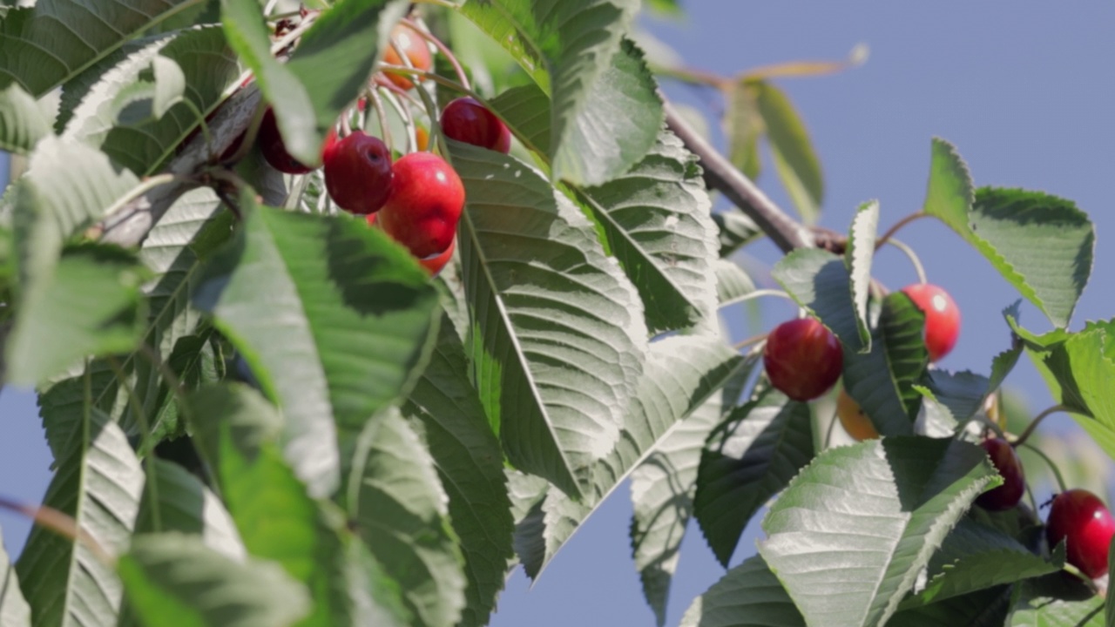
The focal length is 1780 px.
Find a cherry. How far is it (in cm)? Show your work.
Position in the image: (422, 205)
Opposite edges: (419, 258), (427, 153)
Span in the image = √((427 - 419)² + (258 - 153)²) = 105 px
Actual span ≈ 2.1 cm
Distance = focal length × actual span / span in the image = 1780 × 2.1 / 105 = 35.6 cm
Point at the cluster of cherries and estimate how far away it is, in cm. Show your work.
Position in the image: (407, 178)
Opposite edges: (260, 134), (505, 151)
Span in the image = √((505 - 260)² + (151 - 134)²) = 246 px
Actual span ≈ 4.9 cm
Distance = focal length × actual span / span in the image = 1780 × 4.9 / 246 = 35.5 cm
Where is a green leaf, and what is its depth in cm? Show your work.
Position in the image: (544, 320)
Opposite edges: (501, 155), (584, 487)
Span in the image = √((584 - 501)² + (487 - 155)²) = 342 px
Actual span ≈ 7.1 cm
Distance = focal length × actual span / span in the image = 1780 × 7.1 / 342 = 37.0 cm
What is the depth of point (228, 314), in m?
0.272
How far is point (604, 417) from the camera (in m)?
0.366
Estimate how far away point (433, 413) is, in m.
0.370
